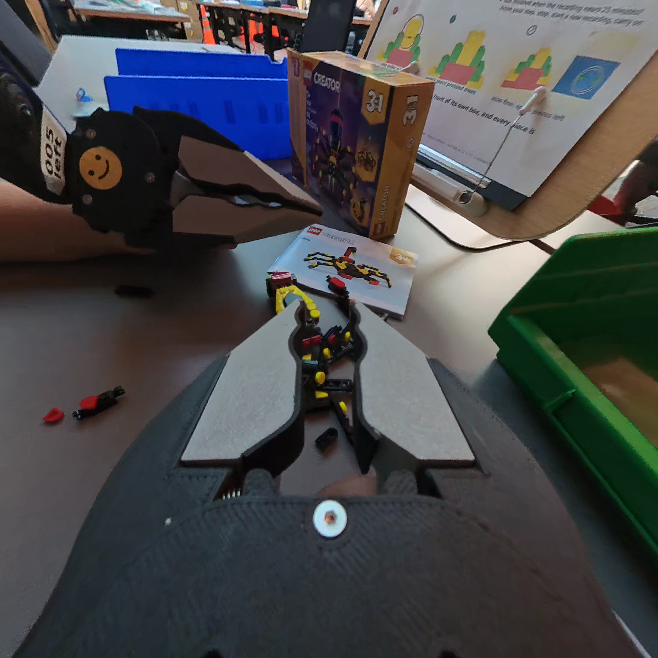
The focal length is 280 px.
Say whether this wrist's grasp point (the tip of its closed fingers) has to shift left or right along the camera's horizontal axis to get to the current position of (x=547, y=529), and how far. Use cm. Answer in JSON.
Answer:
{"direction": "right", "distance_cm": 4.2}

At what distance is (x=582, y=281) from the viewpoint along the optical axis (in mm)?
184

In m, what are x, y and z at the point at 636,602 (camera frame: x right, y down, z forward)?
(0.150, 0.134, 0.135)

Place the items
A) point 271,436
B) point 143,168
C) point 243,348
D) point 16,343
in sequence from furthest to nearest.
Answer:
point 16,343, point 143,168, point 243,348, point 271,436

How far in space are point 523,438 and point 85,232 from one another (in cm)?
38.5

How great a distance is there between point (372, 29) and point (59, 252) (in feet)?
1.435

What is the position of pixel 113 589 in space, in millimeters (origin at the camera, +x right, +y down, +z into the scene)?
(-32, 39, 42)

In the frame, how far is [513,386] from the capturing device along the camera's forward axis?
0.689 ft

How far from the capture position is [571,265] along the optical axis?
170 mm

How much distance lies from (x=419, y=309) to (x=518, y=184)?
0.441 feet

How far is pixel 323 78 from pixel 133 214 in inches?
9.34

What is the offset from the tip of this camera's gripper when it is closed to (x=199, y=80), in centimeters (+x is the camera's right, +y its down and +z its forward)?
(-16.2, -29.9, 19.4)

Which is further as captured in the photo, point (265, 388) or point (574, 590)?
point (265, 388)

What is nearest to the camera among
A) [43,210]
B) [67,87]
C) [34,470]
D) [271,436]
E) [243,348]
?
[271,436]

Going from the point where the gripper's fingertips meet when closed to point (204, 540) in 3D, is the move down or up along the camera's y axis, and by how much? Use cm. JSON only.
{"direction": "down", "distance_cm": 5.0}

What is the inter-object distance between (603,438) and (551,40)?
0.300 metres

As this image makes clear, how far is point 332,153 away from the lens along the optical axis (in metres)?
0.311

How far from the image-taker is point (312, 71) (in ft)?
0.952

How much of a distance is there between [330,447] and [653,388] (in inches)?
10.13

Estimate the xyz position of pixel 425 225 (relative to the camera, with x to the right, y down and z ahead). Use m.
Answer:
(0.125, -0.134, 0.358)

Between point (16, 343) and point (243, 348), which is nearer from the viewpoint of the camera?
point (243, 348)

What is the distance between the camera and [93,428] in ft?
0.551

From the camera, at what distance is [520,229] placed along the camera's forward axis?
0.790 ft

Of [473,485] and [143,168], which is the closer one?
[473,485]

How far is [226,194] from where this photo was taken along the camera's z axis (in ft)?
0.652

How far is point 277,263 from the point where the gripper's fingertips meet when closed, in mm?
141

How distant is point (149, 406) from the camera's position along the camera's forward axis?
17.9cm
